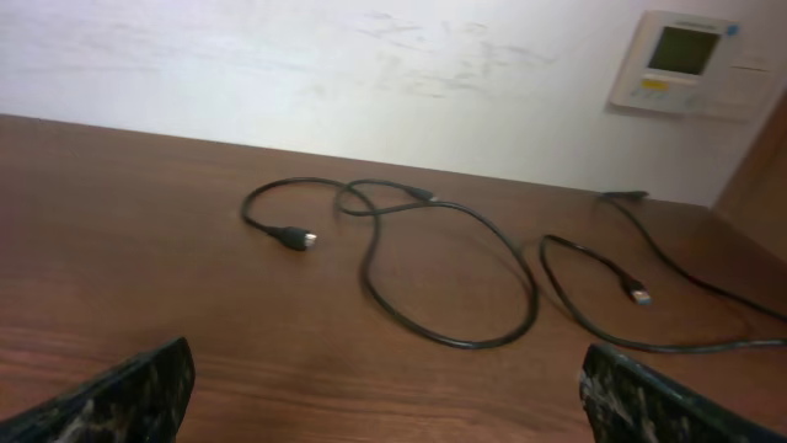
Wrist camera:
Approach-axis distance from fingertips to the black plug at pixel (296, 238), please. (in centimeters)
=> 28.3 centimeters
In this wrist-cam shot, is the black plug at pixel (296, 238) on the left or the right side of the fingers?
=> left
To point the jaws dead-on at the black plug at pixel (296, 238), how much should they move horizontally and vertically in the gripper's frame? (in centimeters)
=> 9.5 centimeters left; 11.1 centimeters down
